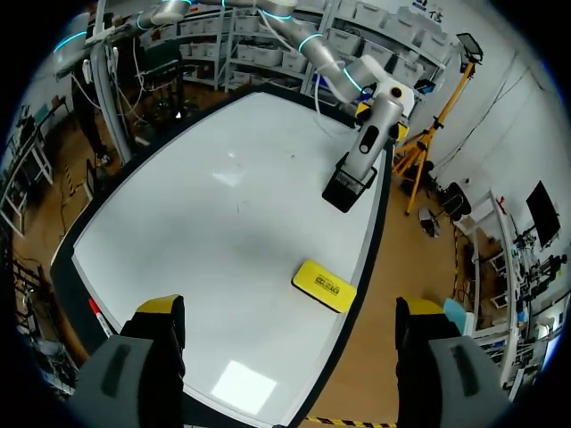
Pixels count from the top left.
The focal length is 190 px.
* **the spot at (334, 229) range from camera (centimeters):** 38.5
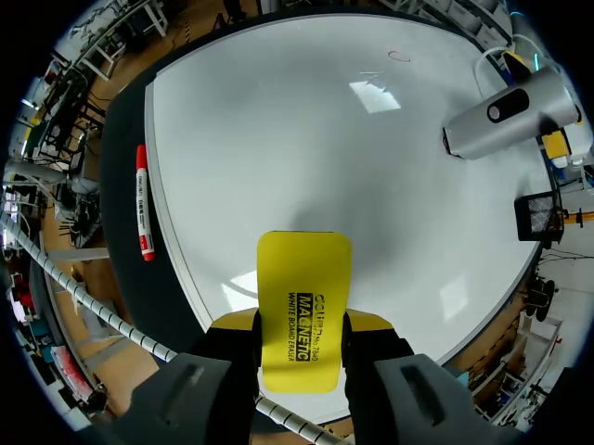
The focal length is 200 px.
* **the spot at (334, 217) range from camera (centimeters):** 17.4
